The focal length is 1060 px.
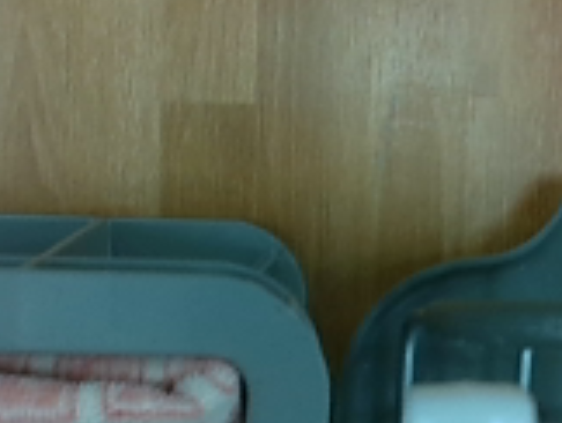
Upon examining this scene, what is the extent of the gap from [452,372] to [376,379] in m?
0.022

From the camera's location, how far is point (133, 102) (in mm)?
316

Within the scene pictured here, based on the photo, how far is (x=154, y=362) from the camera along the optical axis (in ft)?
0.677

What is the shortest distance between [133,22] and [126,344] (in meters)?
0.138

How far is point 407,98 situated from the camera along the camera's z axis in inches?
12.48

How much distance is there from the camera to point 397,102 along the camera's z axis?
0.317 meters

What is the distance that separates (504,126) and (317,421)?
0.478 feet

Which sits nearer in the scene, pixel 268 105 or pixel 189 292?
pixel 189 292

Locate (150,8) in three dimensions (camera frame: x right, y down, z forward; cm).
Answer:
(-3.7, -5.9, 31.3)

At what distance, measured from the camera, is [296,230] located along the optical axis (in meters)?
0.320

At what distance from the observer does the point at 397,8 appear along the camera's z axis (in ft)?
1.032

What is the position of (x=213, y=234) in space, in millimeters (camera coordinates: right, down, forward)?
(-19, 6, 306)

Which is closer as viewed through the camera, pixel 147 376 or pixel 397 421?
pixel 147 376

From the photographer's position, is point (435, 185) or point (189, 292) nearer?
point (189, 292)

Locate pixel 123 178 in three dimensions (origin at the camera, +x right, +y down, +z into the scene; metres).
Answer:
(-0.046, -0.010, 0.317)

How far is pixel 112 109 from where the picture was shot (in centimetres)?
31.6

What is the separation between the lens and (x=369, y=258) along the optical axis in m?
0.321

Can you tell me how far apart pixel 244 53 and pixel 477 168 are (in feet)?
0.255

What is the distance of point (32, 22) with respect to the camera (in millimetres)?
313

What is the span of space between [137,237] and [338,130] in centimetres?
6.7
